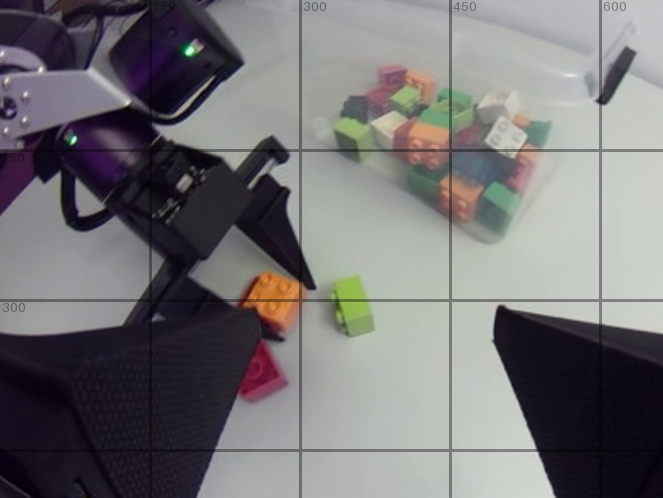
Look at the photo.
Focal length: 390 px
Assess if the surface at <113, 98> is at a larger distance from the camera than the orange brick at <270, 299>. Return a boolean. false
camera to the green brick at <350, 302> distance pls ~10 inches
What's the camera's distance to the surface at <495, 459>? ~8 inches
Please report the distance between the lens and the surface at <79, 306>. ~13 inches
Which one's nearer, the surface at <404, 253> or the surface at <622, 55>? the surface at <622, 55>
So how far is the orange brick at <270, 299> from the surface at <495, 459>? ~7 inches
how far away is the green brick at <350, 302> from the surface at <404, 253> ~3 inches
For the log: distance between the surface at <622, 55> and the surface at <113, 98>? ~12 inches
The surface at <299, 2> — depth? ~9 inches
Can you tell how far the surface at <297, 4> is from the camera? ~9 inches
